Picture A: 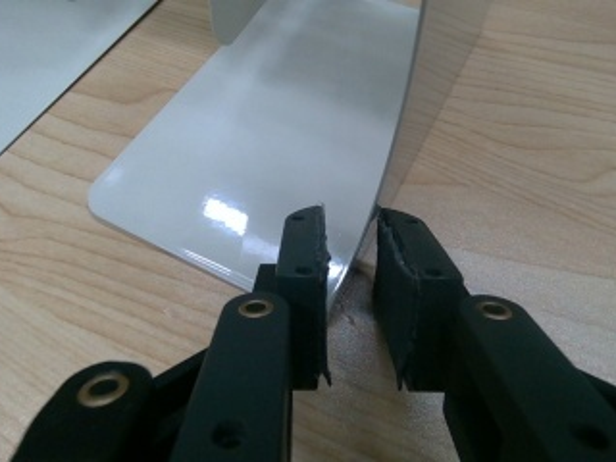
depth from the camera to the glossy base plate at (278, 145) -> 13.8 centimetres
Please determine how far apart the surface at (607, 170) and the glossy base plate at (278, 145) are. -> 10.3 centimetres
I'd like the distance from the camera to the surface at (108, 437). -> 4.9 centimetres
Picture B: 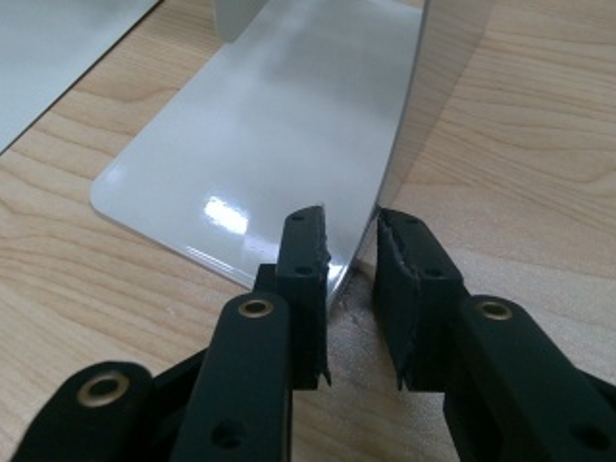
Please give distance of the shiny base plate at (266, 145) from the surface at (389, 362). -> 7.8 centimetres
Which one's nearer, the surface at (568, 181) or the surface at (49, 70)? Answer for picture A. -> the surface at (568, 181)
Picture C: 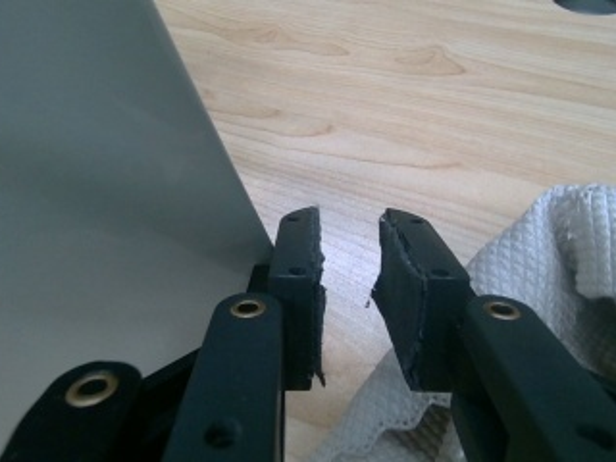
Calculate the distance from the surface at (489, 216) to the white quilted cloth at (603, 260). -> 7.3 centimetres
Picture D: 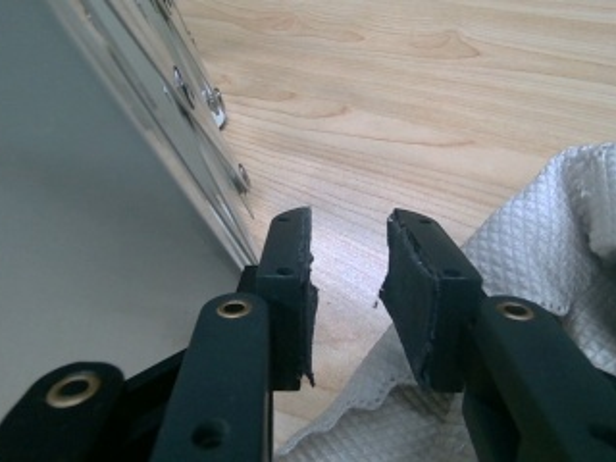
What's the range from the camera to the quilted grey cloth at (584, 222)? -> 11.0 centimetres
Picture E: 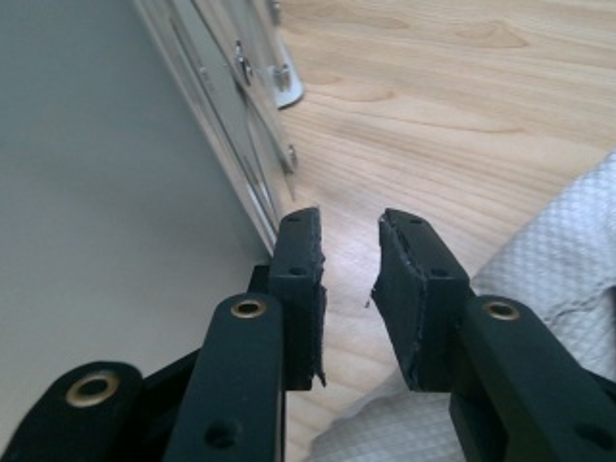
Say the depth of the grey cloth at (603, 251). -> 10.9 centimetres
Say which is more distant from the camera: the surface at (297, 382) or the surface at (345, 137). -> the surface at (345, 137)
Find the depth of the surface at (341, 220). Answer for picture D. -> 17.8 centimetres
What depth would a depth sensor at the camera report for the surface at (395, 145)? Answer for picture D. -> 19.5 centimetres
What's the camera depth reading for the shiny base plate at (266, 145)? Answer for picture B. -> 13.8 centimetres
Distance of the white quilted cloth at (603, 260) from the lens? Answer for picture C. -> 9.7 centimetres
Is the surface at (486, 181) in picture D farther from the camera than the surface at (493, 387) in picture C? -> yes
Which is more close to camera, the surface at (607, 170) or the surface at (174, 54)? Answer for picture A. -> the surface at (607, 170)
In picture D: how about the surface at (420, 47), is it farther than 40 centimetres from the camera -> no
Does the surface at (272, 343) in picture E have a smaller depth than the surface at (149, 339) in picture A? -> yes
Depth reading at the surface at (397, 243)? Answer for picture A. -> 8.5 centimetres
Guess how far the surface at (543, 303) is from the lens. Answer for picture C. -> 11.0 centimetres
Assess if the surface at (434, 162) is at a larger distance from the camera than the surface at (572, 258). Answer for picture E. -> yes
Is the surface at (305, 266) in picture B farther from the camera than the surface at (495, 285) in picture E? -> no
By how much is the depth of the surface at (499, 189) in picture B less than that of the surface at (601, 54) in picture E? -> 7.9 centimetres
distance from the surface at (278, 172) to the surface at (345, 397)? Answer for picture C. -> 10.8 centimetres
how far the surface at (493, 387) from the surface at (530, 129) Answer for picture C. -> 16.6 centimetres
